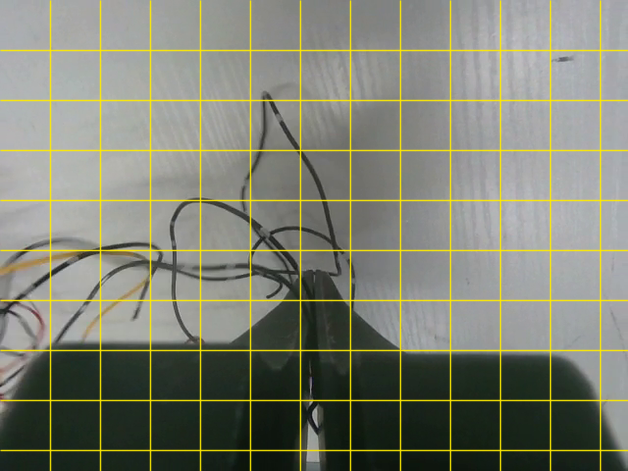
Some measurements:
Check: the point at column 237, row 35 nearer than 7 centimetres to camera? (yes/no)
no
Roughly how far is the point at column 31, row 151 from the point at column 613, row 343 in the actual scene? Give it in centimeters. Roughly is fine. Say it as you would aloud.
twenty-seven centimetres
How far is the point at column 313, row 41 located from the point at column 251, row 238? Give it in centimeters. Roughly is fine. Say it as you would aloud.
eight centimetres
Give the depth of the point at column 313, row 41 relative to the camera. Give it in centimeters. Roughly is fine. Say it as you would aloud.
thirteen centimetres
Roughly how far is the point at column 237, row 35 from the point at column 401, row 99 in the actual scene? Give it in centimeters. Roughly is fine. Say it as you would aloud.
six centimetres
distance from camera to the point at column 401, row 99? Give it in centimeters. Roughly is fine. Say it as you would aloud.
thirteen centimetres
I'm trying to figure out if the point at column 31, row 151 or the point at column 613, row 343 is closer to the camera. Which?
the point at column 613, row 343
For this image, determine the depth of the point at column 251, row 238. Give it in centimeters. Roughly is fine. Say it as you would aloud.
seventeen centimetres
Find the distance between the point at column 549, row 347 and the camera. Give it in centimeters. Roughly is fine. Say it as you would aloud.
sixteen centimetres
